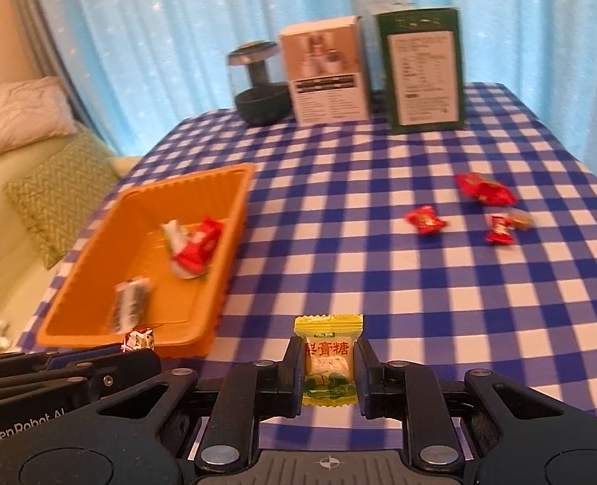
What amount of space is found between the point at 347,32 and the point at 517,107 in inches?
13.49

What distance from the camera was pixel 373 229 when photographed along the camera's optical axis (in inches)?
16.44

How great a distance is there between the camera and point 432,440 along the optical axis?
0.058 metres

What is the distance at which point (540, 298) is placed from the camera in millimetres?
290

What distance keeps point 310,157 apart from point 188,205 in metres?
0.202

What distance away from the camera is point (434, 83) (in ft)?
1.671

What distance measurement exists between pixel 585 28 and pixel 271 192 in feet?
2.515

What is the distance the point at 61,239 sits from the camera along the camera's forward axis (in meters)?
1.146

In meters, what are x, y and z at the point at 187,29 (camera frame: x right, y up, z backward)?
(-0.348, 0.651, -0.976)

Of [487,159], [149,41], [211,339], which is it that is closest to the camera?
[211,339]

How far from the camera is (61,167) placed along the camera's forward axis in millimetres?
1154

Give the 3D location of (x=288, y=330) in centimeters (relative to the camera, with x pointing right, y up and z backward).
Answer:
(-1.0, -8.1, -33.9)

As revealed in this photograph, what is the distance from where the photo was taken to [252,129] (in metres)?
0.731

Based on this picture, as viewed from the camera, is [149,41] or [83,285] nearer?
[83,285]

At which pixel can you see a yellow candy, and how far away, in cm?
(329, 359), 13.1 cm

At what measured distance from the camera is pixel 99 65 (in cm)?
123.5

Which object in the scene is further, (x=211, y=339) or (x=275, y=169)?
(x=275, y=169)

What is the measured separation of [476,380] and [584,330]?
27.0 centimetres
